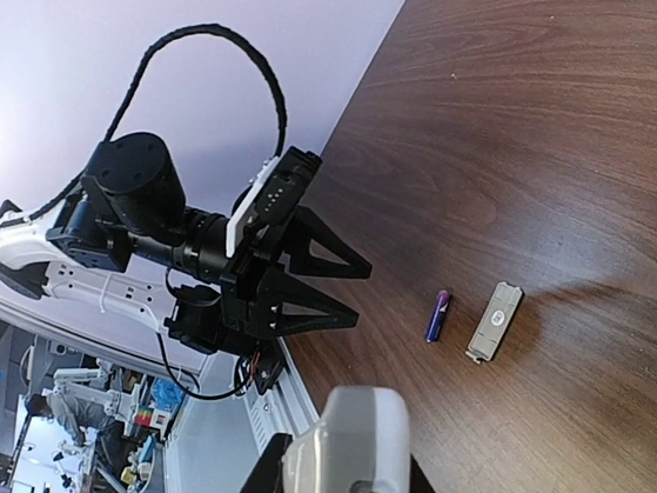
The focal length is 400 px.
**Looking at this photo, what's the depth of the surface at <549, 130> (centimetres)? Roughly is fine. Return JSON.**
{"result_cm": 28}

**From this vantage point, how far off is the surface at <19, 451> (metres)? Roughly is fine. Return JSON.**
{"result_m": 2.62}

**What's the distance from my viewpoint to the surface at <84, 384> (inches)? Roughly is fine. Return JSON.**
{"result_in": 47}

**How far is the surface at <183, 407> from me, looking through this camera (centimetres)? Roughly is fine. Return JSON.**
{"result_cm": 86}

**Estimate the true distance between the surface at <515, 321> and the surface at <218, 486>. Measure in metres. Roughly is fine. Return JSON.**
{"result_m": 0.54}

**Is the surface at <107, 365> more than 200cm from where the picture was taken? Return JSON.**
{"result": false}

